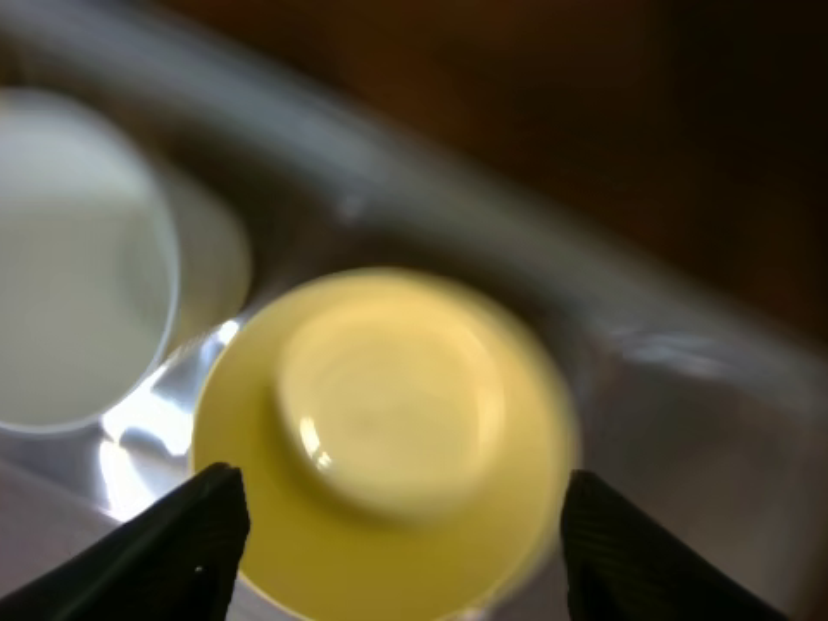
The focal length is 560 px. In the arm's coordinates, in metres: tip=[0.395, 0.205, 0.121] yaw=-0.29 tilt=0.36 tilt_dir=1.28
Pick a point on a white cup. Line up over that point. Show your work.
White cup: at (35, 282)
Spot straight below the gripper: (398, 374)
Error right in the image ≈ -0.086 m
Error up in the image ≈ 0.038 m
Image right, in the arm's axes = (cos(yaw), sin(yaw)) = (cos(-0.29), sin(-0.29)) = (0.958, -0.286)
Image up, in the arm's axes = (-sin(yaw), cos(yaw)) = (0.286, 0.958)
Move = error right · image right + error up · image up = -0.086 · (0.958, -0.286) + 0.038 · (0.286, 0.958) = (-0.072, 0.061) m
Goal = tip + move = (0.395, 0.205) + (-0.072, 0.061) = (0.323, 0.266) m
Length of the move = √((-0.072)² + 0.061²) = 0.094 m
Lined up before moving (within 0.02 m)? 0.094 ≥ 0.02, so no
